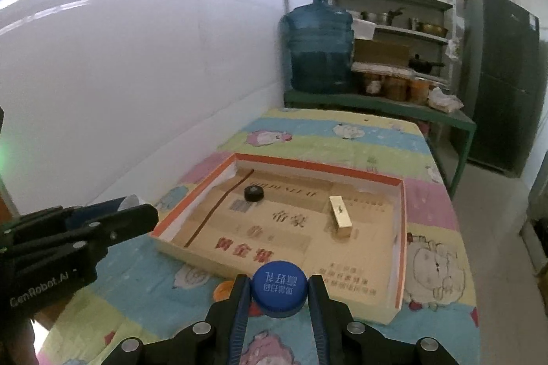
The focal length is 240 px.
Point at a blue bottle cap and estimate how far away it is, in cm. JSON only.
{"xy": [280, 285], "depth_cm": 11.9}
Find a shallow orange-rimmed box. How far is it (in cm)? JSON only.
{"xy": [380, 309], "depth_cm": 19.5}
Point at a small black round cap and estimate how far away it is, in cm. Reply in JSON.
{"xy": [253, 193], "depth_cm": 35.2}
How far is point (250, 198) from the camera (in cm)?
35.6
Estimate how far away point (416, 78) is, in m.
0.755
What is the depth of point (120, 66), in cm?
25.1
